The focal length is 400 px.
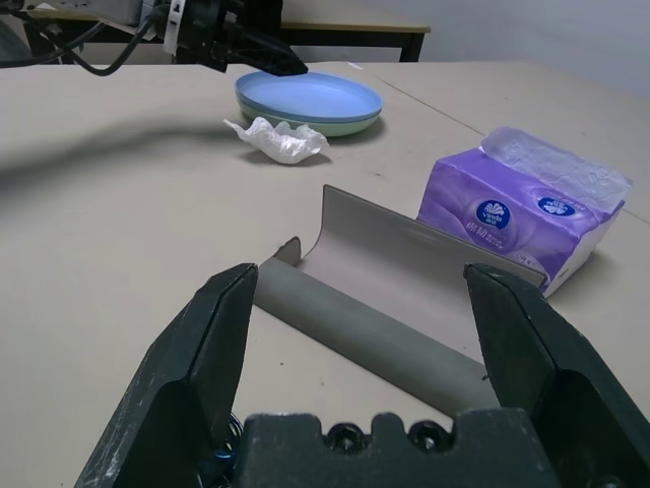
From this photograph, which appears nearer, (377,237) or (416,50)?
(377,237)

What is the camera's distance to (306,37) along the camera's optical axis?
4.162 ft

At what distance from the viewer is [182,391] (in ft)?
0.251

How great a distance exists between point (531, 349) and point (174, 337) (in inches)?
3.02

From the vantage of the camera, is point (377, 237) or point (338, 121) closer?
point (377, 237)

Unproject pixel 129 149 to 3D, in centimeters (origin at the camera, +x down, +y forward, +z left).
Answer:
(-9.5, 40.5, 19.3)

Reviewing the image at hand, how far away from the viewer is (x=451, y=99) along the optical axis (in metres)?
0.725

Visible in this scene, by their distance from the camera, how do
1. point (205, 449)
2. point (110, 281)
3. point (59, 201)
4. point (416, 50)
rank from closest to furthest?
point (205, 449)
point (110, 281)
point (59, 201)
point (416, 50)

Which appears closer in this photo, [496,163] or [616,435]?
[616,435]

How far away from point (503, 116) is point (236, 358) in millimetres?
701

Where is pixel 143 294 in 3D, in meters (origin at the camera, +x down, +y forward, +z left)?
(0.032, 0.253, 0.112)

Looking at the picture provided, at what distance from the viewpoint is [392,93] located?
0.702 metres

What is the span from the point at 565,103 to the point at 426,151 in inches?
20.02

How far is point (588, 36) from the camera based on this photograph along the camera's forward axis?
1153 millimetres

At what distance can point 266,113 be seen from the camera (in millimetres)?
466

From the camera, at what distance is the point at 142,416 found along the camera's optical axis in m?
0.068

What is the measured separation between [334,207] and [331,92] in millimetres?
368

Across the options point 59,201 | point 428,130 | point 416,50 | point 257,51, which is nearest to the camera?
point 59,201

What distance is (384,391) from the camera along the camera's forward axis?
8.64 inches

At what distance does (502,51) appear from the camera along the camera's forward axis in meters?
1.398

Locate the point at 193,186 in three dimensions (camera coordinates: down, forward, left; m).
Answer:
(-0.052, 0.365, 0.115)

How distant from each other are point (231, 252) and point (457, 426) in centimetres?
25.3

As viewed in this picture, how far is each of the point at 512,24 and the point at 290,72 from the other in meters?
1.279
